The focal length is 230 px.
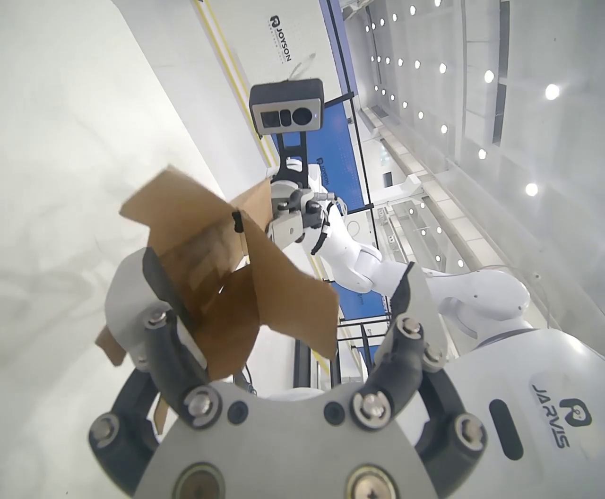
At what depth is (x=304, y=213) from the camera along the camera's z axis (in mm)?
206

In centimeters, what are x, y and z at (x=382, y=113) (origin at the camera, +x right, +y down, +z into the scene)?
(259.7, -391.2, 615.6)

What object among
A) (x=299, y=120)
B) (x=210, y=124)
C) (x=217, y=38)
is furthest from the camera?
(x=217, y=38)

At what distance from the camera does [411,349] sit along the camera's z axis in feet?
0.231

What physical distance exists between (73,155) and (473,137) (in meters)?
5.679

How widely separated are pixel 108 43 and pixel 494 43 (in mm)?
5110

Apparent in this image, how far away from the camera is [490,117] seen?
356.5 cm

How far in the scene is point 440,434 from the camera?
6.1 cm

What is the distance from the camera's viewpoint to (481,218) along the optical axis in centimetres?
438.9

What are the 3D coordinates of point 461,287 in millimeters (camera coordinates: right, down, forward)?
(353, 69, 450)

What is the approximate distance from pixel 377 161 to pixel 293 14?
4.488 meters

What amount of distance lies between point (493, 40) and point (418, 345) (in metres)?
5.275

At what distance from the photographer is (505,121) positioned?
10.804 feet

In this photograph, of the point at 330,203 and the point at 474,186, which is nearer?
the point at 330,203

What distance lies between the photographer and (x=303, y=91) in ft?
0.635

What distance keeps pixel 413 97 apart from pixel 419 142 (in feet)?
3.473

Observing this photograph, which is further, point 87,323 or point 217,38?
point 217,38

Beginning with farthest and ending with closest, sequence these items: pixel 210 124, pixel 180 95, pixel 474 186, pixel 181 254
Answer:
pixel 474 186, pixel 210 124, pixel 180 95, pixel 181 254

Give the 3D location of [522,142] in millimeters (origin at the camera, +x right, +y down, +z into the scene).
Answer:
(3553, -1688, 3151)

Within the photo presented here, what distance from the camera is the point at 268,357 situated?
190.4 cm

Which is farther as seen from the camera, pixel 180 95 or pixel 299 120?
pixel 180 95

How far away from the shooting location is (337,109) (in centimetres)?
257.3

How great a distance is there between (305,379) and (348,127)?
2.931m
